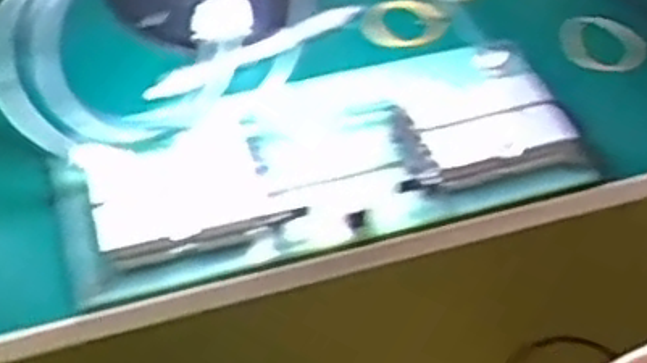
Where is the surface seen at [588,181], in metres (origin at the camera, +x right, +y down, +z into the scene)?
(0.147, 0.000, 0.546)

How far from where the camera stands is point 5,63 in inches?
19.82

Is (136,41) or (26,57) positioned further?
(136,41)

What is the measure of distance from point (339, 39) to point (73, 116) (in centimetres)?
18.1

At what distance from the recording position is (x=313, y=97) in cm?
57.6

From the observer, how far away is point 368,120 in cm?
56.4

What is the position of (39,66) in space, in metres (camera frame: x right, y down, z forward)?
(-0.148, -0.060, 0.522)

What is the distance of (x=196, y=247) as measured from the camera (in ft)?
1.650

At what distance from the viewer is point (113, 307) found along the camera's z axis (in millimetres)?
492

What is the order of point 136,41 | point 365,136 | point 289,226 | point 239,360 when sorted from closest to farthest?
point 289,226
point 365,136
point 136,41
point 239,360

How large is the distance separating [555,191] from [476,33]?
4.58 inches

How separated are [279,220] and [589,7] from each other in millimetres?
274

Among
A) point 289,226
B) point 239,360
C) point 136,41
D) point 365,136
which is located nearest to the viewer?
point 289,226

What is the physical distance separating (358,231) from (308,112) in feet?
0.301

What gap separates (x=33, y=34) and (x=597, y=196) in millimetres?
321

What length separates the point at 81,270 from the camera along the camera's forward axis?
0.492 metres

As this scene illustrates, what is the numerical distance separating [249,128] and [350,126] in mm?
61

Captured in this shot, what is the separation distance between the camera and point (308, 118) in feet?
1.878

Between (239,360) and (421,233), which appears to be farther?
(239,360)

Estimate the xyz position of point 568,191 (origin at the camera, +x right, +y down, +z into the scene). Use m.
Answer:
(0.136, 0.005, 0.545)

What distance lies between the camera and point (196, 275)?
19.78 inches

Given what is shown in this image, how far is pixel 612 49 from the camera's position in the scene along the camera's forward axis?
625 mm

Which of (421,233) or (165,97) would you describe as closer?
(421,233)
